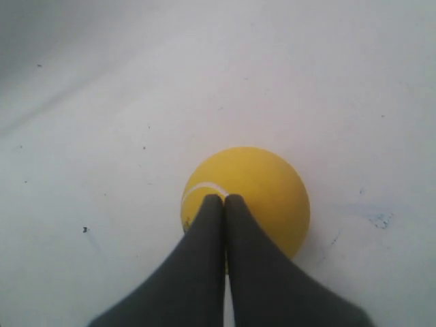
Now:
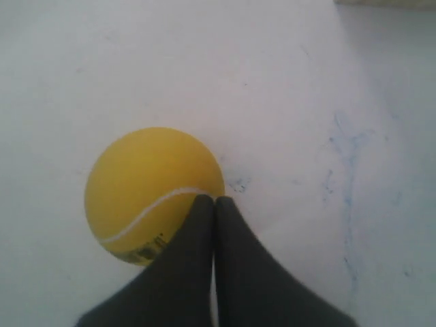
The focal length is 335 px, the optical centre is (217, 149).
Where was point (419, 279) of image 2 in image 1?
out of view
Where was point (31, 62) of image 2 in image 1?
[186, 98]
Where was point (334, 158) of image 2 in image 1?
out of view
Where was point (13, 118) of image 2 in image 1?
[165, 146]
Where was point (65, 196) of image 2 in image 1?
hidden
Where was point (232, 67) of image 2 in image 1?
[373, 113]
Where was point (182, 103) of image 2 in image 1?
[318, 144]
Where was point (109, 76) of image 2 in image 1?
[251, 115]
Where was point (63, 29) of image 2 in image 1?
[215, 71]
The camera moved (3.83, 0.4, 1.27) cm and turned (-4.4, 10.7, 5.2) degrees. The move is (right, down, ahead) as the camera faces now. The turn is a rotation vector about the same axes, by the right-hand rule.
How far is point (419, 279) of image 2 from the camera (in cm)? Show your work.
In image 1: out of view, so can't triangulate
Estimated depth: about 18.4 cm
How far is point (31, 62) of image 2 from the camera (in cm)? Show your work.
In image 1: (186, 98)
Lens distortion: small
Without the rotation = (186, 98) rotated by (4.4, -10.7, -5.2) degrees = (114, 75)
Disparity in x = 114 - 31 = 83 px
Pixels from centre = 114 - 217 = -103 px
Depth = (focal length * move right - pixels from centre * move ahead) / disparity = (335 * 3.83 - (-103) * 1.27) / 83 = (1283.05 - (-130.81)) / 83 = 1413.86 / 83 = 17.0 cm
